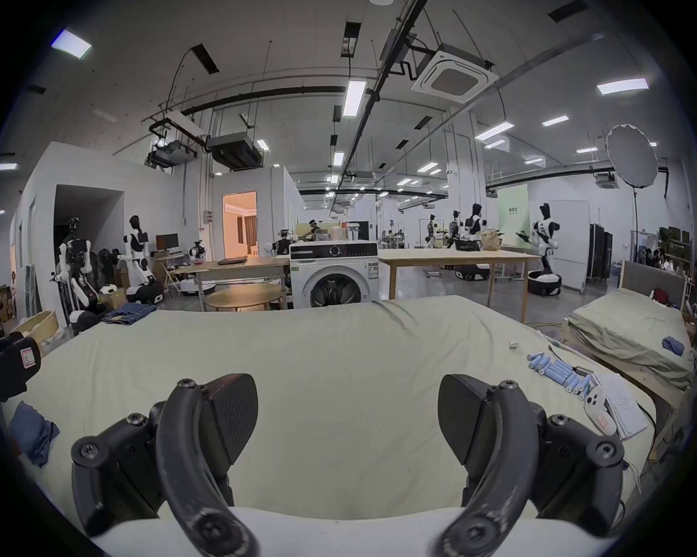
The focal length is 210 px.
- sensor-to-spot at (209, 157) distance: 4.8m
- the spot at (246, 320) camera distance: 0.8m
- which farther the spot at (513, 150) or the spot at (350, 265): the spot at (513, 150)
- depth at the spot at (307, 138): 7.5m
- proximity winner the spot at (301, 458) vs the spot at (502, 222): the spot at (301, 458)
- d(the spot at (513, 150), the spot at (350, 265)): 9.6m
